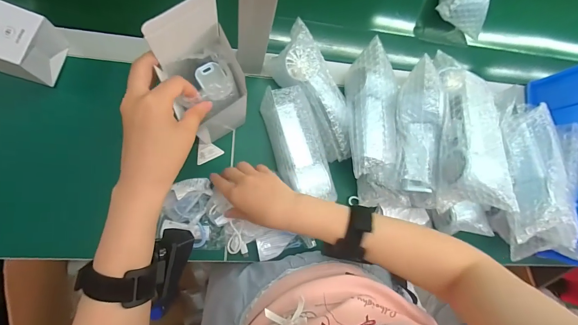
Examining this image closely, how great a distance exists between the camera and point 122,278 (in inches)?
10.21

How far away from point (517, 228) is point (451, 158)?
0.13 meters

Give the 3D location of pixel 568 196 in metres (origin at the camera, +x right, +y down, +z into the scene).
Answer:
(0.370, 0.045, 0.402)

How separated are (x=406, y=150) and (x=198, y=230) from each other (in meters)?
0.33

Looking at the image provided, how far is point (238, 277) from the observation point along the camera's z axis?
0.43 meters

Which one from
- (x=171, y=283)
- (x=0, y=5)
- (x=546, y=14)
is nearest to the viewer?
(x=171, y=283)

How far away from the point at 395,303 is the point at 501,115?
1.146ft

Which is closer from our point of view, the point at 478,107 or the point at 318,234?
the point at 318,234

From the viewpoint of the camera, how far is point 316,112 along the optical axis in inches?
17.95

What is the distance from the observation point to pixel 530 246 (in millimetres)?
463

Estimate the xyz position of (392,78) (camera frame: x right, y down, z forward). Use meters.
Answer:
(0.158, -0.128, 0.464)

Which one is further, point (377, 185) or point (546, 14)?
point (546, 14)

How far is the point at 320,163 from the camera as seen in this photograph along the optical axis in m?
0.45

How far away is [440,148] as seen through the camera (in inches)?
16.91

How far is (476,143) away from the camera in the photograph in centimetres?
39.5

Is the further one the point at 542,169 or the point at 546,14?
the point at 546,14

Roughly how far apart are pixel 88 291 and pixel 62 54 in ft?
1.20

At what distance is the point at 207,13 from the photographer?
0.918 ft

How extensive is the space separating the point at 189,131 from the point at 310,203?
163 mm

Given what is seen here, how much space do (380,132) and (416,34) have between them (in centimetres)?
30.0

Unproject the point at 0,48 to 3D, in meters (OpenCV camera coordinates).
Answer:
(-0.358, -0.141, 0.376)

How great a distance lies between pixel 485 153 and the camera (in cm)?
39.2

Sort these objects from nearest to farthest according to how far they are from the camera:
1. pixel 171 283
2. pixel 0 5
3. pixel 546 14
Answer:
pixel 171 283, pixel 0 5, pixel 546 14
